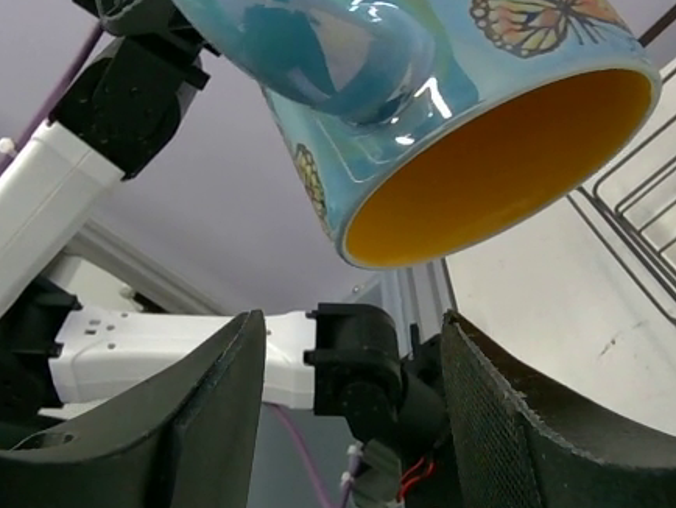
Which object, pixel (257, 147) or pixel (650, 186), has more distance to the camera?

pixel (257, 147)

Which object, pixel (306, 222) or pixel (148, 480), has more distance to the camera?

pixel (306, 222)

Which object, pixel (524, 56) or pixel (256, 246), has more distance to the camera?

pixel (256, 246)

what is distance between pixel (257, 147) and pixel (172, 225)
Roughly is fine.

156 mm

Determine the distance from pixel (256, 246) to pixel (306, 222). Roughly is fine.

75 mm

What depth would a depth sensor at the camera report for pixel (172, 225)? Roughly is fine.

763 mm

